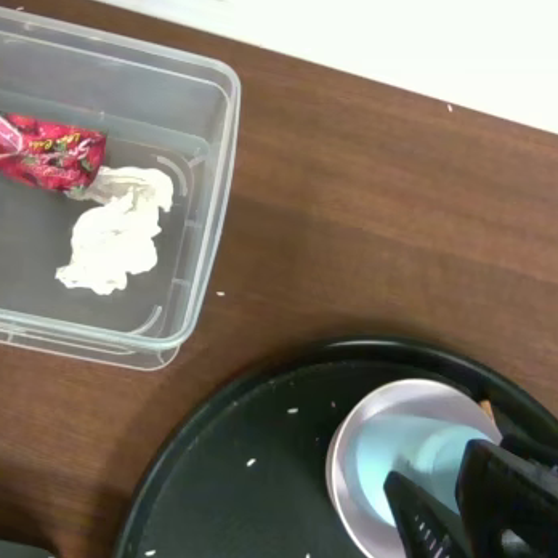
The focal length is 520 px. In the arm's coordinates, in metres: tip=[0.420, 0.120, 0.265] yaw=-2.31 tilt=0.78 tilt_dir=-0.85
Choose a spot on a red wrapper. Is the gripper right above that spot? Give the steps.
Red wrapper: at (50, 154)
Where the gripper would land: (166, 460)
Error right in the picture: about -0.092 m
Error up in the picture: about 0.211 m
Picture right, in the arm's axes = (cos(yaw), sin(yaw)) = (cos(-2.31), sin(-2.31)) = (-0.674, -0.739)
Picture up, in the arm's axes = (-sin(yaw), cos(yaw)) = (0.739, -0.674)
Move = error right * picture right + error up * picture up = -0.092 * (-0.674, -0.739) + 0.211 * (0.739, -0.674) = (0.218, -0.074) m
Target = tip + move = (0.420, 0.120) + (0.218, -0.074) = (0.638, 0.046) m
Distance to move = sqrt(0.218^2 + (-0.074)^2) = 0.230 m
Lined up (within 0.02 m)? 0.230 >= 0.02, so no
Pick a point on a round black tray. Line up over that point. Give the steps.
Round black tray: at (231, 510)
Where the gripper would land: (166, 460)
Error right in the picture: about 0.045 m
Error up in the picture: about -0.032 m
Picture right, in the arm's axes = (cos(yaw), sin(yaw)) = (cos(-2.31), sin(-2.31)) = (-0.674, -0.739)
Picture up, in the arm's axes = (-sin(yaw), cos(yaw)) = (0.739, -0.674)
Move = error right * picture right + error up * picture up = 0.045 * (-0.674, -0.739) + (-0.032) * (0.739, -0.674) = (-0.054, -0.012) m
Target = tip + move = (0.420, 0.120) + (-0.054, -0.012) = (0.366, 0.108) m
Distance to move = sqrt((-0.054)^2 + (-0.012)^2) = 0.055 m
Lined up to begin with (within 0.02 m)? 0.055 >= 0.02, so no
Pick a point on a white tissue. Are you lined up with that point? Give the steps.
White tissue: at (132, 190)
Where the gripper would land: (166, 460)
Error right in the picture: about -0.031 m
Error up in the picture: about 0.183 m
Picture right, in the arm's axes = (cos(yaw), sin(yaw)) = (cos(-2.31), sin(-2.31)) = (-0.674, -0.739)
Picture up, in the arm's axes = (-sin(yaw), cos(yaw)) = (0.739, -0.674)
Move = error right * picture right + error up * picture up = -0.031 * (-0.674, -0.739) + 0.183 * (0.739, -0.674) = (0.156, -0.100) m
Target = tip + move = (0.420, 0.120) + (0.156, -0.100) = (0.576, 0.020) m
Distance to move = sqrt(0.156^2 + (-0.100)^2) = 0.185 m
Lined up (within 0.02 m)? 0.185 >= 0.02, so no
